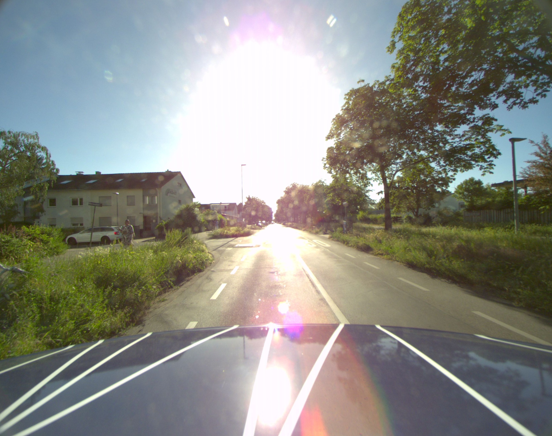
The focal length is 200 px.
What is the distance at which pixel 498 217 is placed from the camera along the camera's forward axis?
15.3 m

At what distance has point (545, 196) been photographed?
12.9 m

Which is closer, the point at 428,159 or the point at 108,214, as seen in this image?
the point at 428,159

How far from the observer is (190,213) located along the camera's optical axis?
24262 mm

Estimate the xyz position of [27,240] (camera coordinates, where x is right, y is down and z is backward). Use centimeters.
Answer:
(-1023, 94, -824)

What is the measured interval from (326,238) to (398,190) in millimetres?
13418

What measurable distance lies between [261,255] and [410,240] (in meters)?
7.58

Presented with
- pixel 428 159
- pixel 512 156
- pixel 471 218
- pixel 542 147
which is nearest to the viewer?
pixel 512 156

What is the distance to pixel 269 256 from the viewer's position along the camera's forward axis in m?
9.51

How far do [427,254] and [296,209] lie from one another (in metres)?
50.5

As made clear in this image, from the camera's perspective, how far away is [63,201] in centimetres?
2691

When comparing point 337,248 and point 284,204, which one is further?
point 284,204

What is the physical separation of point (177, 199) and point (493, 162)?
1293 inches

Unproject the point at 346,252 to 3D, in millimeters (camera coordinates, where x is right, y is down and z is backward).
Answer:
(3518, 1742, -10301)

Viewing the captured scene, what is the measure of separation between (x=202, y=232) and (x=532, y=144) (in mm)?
29397

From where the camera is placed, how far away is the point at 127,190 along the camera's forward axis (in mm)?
26713

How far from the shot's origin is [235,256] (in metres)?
9.64

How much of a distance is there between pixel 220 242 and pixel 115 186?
819 inches

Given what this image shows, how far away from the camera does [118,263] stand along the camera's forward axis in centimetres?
469

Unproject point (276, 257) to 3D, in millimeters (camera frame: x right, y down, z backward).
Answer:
(22, 1743, -8884)

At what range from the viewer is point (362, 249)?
990 cm

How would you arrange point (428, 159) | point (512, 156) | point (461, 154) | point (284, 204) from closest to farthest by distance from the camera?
point (512, 156) → point (461, 154) → point (428, 159) → point (284, 204)
